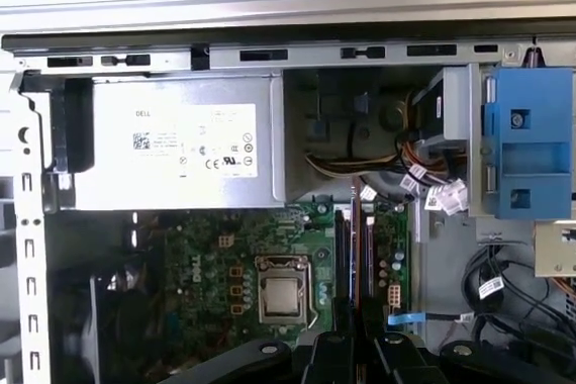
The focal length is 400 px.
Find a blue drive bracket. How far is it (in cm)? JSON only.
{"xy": [525, 156], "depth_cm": 21.8}
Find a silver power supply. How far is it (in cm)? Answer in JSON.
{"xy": [172, 156], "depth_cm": 23.7}
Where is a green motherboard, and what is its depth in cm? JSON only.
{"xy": [202, 266], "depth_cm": 38.7}
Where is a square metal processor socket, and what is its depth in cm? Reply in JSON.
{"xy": [281, 296], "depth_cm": 37.9}
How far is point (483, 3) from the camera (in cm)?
20.9
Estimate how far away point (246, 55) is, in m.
0.222
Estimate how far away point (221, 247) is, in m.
0.382
